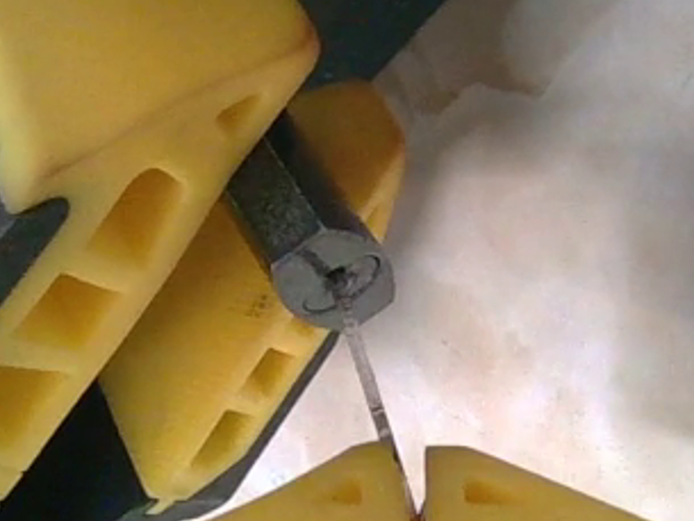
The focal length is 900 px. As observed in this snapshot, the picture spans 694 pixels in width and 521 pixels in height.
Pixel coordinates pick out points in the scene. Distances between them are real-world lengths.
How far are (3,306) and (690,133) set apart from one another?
79mm

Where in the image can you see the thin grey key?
[374,412]

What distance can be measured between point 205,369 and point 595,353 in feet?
0.176

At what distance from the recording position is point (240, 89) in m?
0.085

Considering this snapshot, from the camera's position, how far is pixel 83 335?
0.087 metres

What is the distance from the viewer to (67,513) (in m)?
0.121

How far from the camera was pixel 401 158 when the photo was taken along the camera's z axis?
131 millimetres

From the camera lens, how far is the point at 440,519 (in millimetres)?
76

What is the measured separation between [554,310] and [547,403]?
0.015m

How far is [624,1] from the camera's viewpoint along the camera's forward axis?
0.113 metres

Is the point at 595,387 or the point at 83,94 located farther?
the point at 595,387

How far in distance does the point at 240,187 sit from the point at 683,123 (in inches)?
2.16

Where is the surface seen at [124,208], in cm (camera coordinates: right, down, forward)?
(-2.1, -0.5, 8.6)

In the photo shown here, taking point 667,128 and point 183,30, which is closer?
point 183,30

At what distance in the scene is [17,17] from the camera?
3.00 inches

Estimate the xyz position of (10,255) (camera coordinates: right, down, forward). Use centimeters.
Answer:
(-2.7, -0.1, 7.5)

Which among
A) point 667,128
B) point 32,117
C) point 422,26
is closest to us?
point 32,117

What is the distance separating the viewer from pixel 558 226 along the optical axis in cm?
13.0

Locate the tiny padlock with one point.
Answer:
(315,249)
